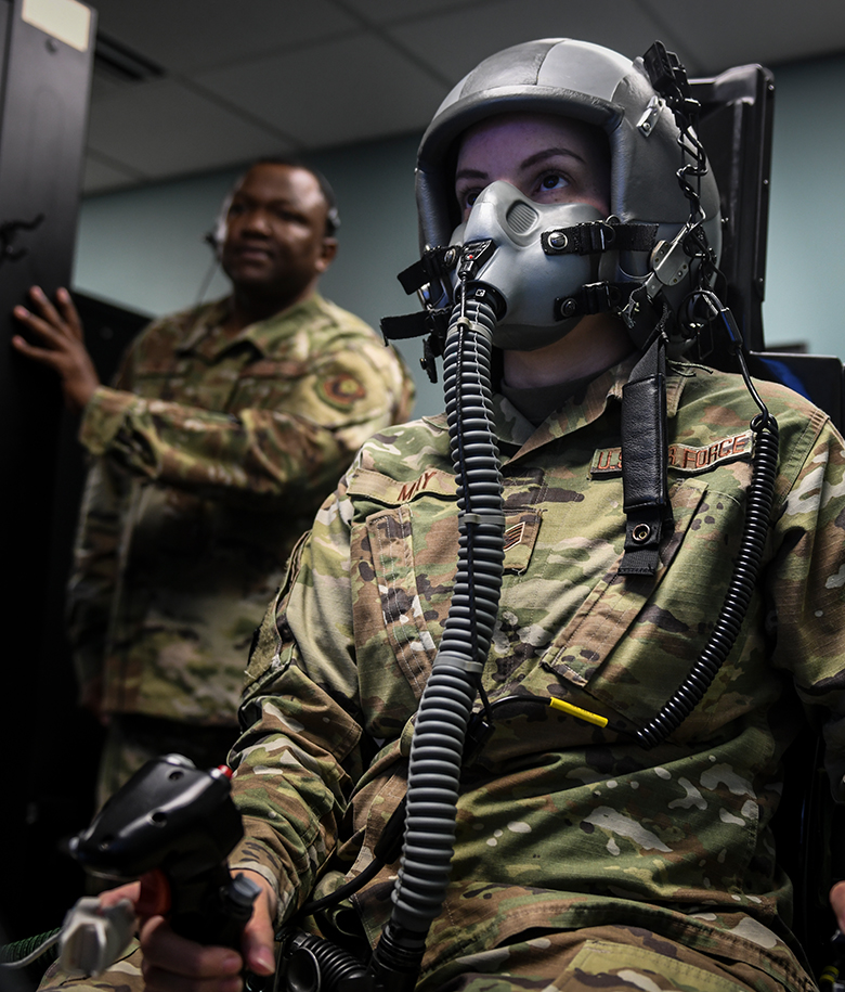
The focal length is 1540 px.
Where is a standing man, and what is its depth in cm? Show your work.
Location: (208, 468)
Opposite edges: (104, 798), (299, 165)
Span in the image = sqrt((299 - 104)**2 + (798 - 165)**2) = 662 px
Real span ~ 97.0 cm
Depth = focal length * real span / span in the image = 1540 * 97.0 / 662 = 225.6 cm
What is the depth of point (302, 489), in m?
2.154
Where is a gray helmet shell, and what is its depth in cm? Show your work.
Location: (583, 101)
Opposite edges: (440, 105), (715, 181)
Span in the image = sqrt((715 - 440)**2 + (181 - 105)**2) = 285 px
Real span ~ 24.6 cm
Depth = focal length * real span / span in the image = 1540 * 24.6 / 285 = 132.9 cm
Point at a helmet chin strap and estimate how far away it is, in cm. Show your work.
Location: (645, 458)
Opposite edges: (640, 575), (664, 304)
Span in the image = sqrt((664 - 640)**2 + (575 - 304)**2) = 272 px
Real span ~ 21.8 cm
Depth = focal length * real span / span in the image = 1540 * 21.8 / 272 = 123.4 cm
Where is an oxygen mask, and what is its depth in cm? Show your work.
Location: (524, 262)
Opposite edges: (501, 180), (546, 343)
Span in the image = sqrt((546 - 501)**2 + (343 - 180)**2) = 169 px
Real span ~ 14.2 cm
Depth = focal length * real span / span in the image = 1540 * 14.2 / 169 = 129.4 cm
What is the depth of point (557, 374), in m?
1.364
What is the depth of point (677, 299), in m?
1.366
